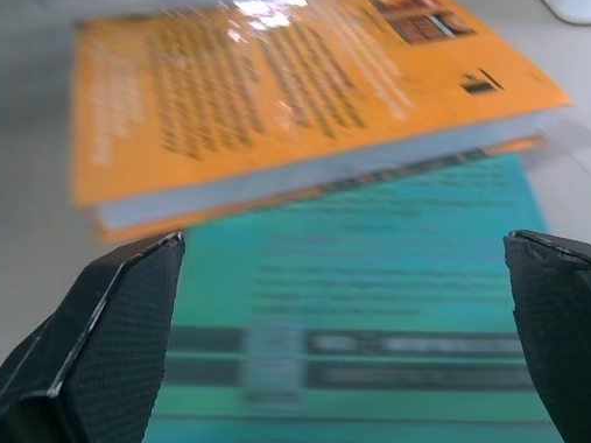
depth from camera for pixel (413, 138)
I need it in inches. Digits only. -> 8.3
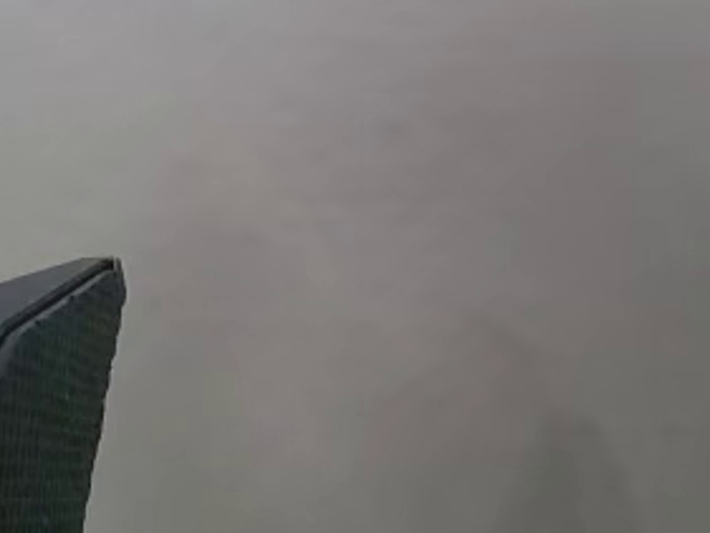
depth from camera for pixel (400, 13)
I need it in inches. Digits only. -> 6.4
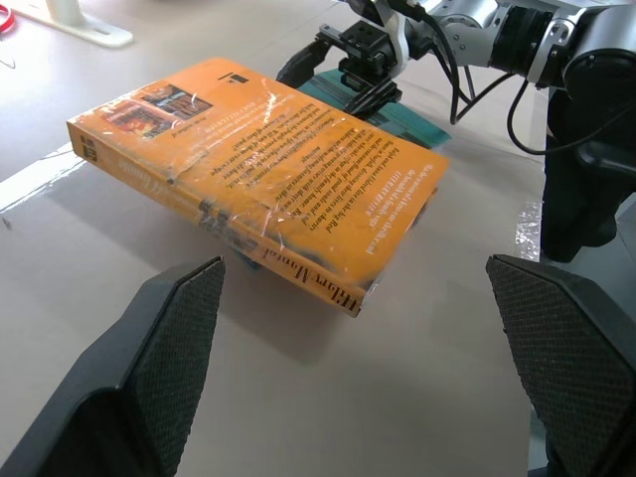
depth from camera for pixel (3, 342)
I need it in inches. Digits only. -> 8.1
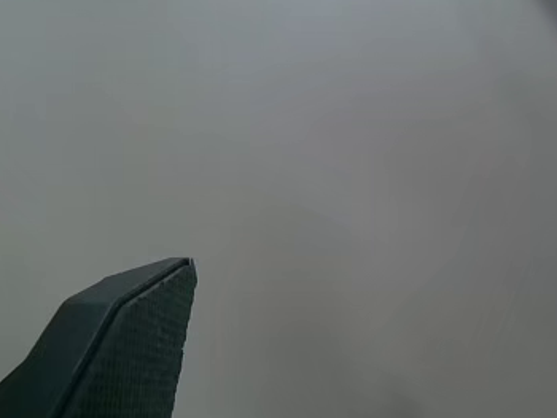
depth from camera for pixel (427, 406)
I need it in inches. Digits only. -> 5.4
